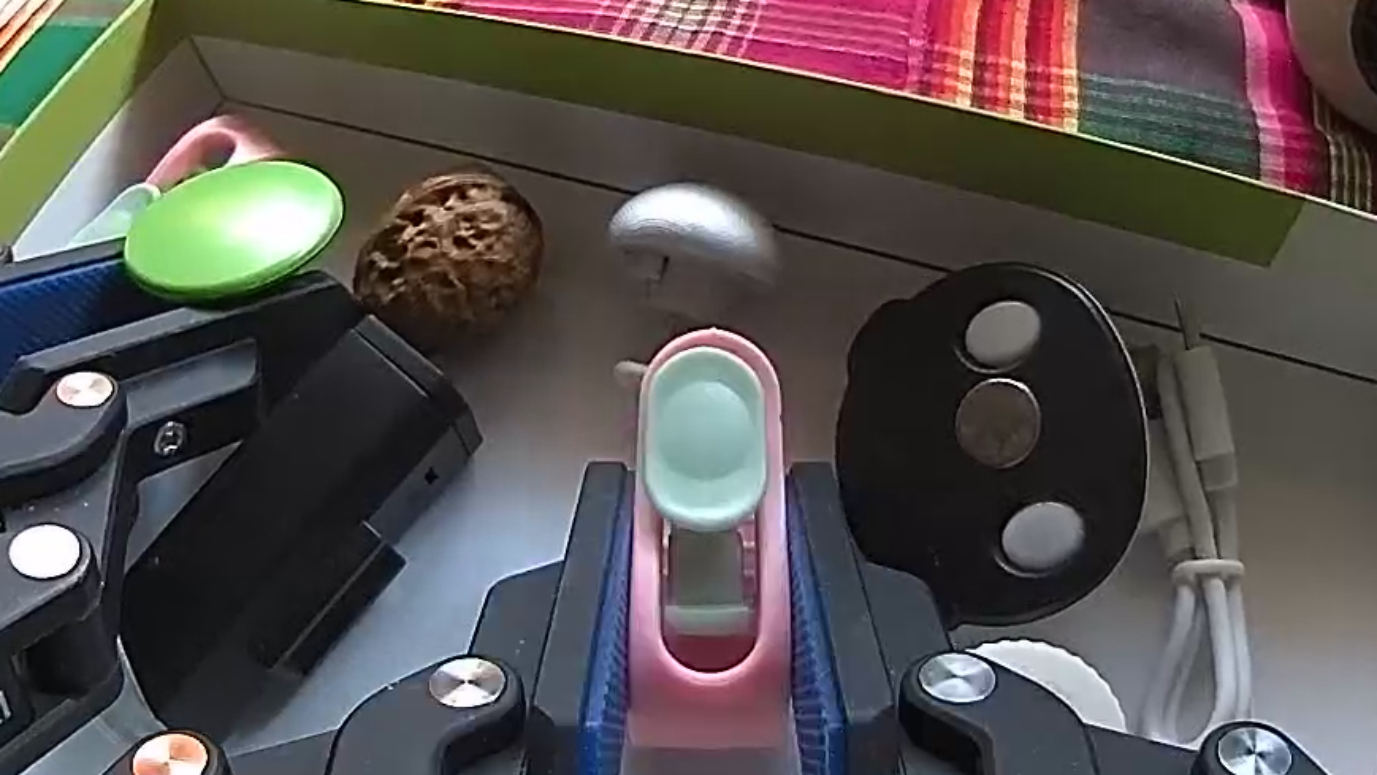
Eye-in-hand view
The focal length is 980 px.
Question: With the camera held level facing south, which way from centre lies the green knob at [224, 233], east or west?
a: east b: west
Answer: a

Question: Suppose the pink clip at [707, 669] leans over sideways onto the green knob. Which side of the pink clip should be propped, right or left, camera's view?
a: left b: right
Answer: a

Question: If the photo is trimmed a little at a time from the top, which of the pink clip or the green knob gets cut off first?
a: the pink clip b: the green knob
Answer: b

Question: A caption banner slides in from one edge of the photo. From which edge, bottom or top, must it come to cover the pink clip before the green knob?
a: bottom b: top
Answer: a

